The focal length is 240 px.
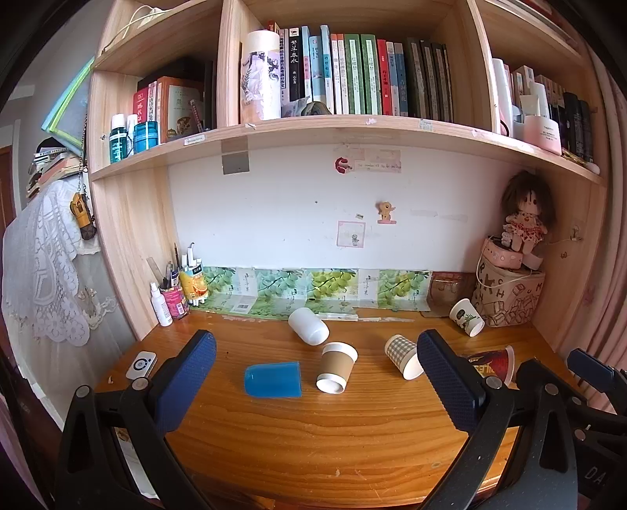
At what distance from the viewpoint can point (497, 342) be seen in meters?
0.456

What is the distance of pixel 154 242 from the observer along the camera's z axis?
1.907 feet

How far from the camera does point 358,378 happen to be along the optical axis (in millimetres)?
432

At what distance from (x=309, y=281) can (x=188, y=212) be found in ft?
1.402

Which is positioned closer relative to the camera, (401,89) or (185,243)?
(401,89)

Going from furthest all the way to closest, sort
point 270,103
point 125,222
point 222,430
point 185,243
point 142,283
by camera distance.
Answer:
1. point 185,243
2. point 142,283
3. point 125,222
4. point 222,430
5. point 270,103

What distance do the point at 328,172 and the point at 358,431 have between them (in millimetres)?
558

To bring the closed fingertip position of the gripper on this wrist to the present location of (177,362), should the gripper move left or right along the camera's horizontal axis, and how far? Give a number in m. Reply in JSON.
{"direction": "left", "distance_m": 0.053}

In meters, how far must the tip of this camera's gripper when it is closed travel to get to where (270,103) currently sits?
0.315

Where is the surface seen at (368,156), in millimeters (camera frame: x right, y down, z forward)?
(133, -257, 536)

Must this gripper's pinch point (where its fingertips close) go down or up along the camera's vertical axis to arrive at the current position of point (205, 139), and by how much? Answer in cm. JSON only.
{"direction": "up", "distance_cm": 21.0}

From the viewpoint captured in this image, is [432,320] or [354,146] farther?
[432,320]

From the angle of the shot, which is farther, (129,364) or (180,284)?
(180,284)

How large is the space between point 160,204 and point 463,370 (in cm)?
75.9

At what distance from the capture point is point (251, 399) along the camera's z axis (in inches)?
15.25

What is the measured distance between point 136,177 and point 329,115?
53.3 cm

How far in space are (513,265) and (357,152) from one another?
501mm

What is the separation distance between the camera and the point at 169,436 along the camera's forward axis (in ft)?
0.929

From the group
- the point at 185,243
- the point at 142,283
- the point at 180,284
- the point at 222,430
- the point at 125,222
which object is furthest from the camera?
the point at 185,243

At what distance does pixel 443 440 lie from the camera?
0.273 meters

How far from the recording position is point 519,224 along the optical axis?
44.5 centimetres

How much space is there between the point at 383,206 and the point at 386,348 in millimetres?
335

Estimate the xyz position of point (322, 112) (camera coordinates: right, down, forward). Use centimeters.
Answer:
(1.2, -21.8, 30.3)

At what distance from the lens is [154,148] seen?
30.1cm

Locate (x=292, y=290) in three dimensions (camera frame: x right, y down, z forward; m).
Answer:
(-0.063, 0.082, 0.710)

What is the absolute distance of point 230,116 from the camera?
28.4 centimetres

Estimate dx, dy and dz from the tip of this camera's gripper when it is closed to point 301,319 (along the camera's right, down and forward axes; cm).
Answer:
(-2.7, 9.5, 41.2)
